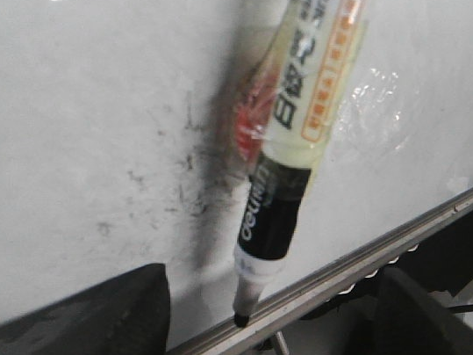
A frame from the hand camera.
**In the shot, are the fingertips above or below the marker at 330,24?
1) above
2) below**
2) below

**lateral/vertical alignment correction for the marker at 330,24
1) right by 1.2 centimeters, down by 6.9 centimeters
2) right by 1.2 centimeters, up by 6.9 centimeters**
2) right by 1.2 centimeters, up by 6.9 centimeters

